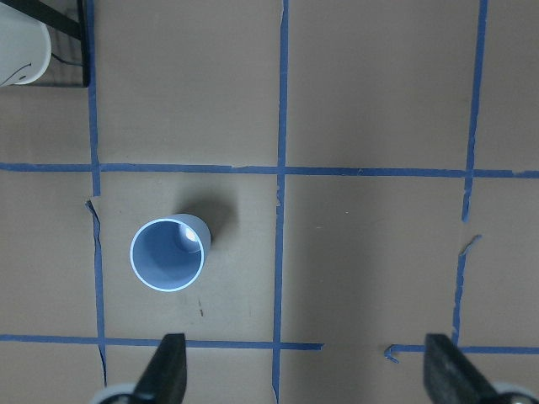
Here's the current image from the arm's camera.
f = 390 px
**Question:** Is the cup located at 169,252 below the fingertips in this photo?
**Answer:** No.

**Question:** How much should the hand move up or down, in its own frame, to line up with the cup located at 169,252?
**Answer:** 4.3 cm down.

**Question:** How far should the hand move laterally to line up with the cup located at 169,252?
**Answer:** 14.6 cm left.

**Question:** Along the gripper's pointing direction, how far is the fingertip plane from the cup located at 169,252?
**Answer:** Approx. 33.6 cm.

